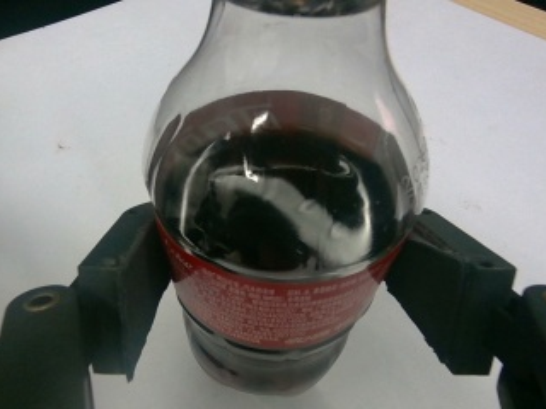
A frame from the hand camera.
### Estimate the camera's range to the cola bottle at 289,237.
6.8 cm

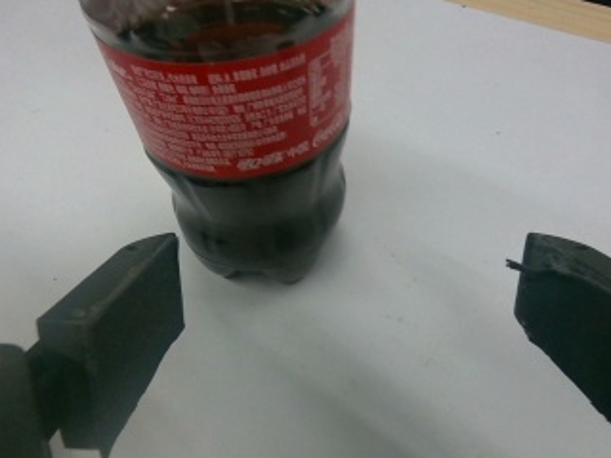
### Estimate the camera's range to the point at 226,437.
12.2 cm

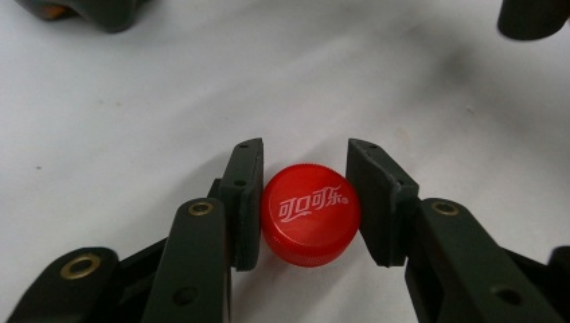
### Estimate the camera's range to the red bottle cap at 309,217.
9.0 cm

